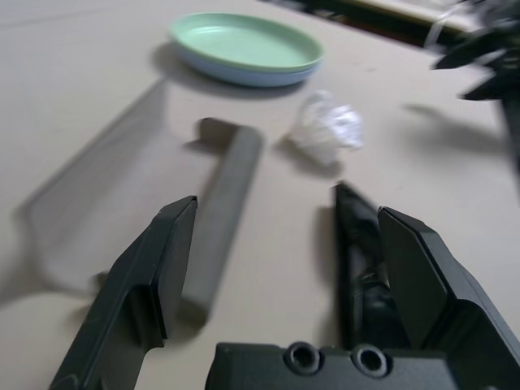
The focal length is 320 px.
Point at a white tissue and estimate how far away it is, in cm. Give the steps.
Location: (326, 127)
Opposite edges: (300, 109), (350, 146)
Span in the image = √((350 - 300)² + (146 - 109)²) = 62 px
Actual span ≈ 5.5 cm
Distance = focal length · actual span / span in the image = 320 · 5.5 / 62 = 28.4 cm
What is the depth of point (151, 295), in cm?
8.0
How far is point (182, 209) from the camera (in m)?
0.111
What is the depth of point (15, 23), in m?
0.375
